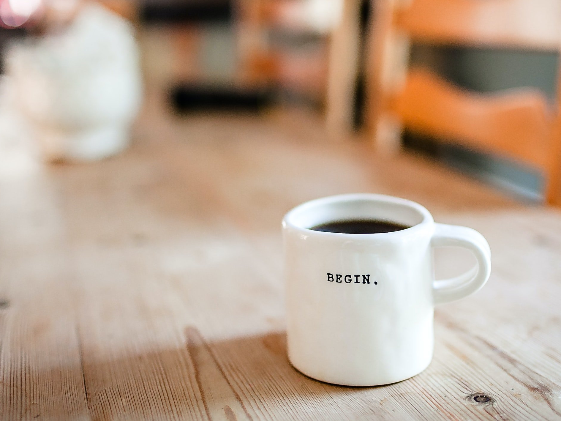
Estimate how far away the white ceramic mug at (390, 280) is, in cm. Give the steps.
Edge pixels: (284, 273), (490, 273)
Real span ≈ 14.1 cm
Apparent span = 490 - 284 = 206 px
Focal length ≈ 570 px
Depth = focal length * real span / apparent span = 570 * 14.1 / 206 = 39.0 cm
